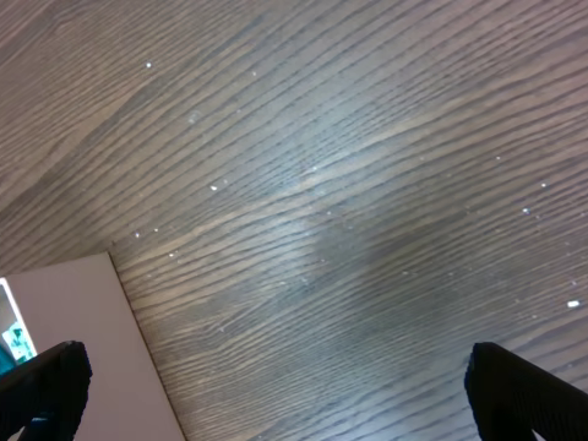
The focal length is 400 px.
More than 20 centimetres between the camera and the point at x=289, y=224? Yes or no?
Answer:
Yes.
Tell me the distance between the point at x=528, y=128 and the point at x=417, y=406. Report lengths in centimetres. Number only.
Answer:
20.9
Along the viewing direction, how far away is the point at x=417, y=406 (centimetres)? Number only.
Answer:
29.4
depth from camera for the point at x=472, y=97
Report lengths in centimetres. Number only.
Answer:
27.4
